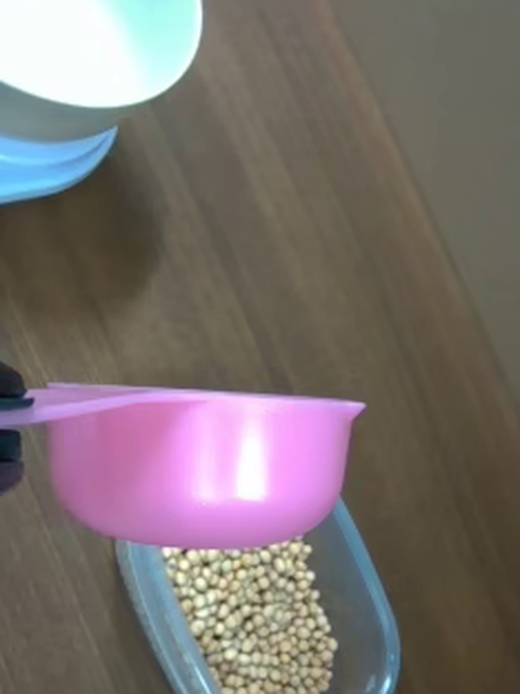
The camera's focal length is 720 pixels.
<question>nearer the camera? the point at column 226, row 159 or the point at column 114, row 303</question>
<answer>The point at column 114, row 303</answer>
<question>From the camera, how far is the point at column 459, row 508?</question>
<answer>21 inches</answer>
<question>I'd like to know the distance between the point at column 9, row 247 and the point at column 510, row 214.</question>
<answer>15 inches</answer>
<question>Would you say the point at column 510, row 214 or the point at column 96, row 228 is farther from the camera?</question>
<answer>The point at column 510, row 214</answer>
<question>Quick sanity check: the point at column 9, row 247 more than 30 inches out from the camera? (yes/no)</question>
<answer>No</answer>
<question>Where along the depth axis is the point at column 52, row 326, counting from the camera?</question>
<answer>16 inches</answer>
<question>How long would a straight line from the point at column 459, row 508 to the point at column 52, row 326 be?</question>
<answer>13 inches</answer>
